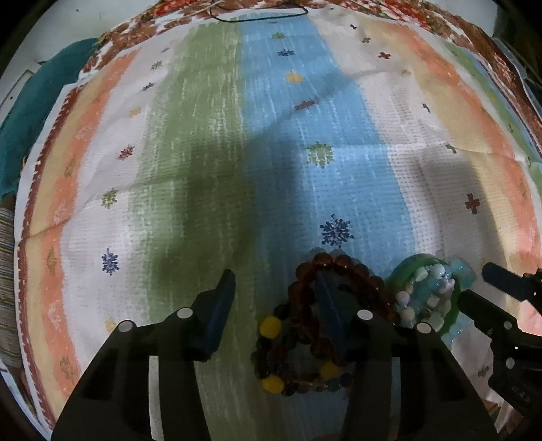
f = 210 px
- Pixel (207, 297) and pixel (252, 188): which one is nearer to the camera?
- Pixel (207, 297)
- For my depth test, please say which of pixel (99, 214) and pixel (311, 72) is the farther object.
- Pixel (311, 72)
- Checking: how far is pixel (375, 104) from my camera right now? (in millimetres)
- 159 millimeters
- Which one is more distant from the lens: pixel (278, 135) or pixel (328, 301)?
- Pixel (278, 135)
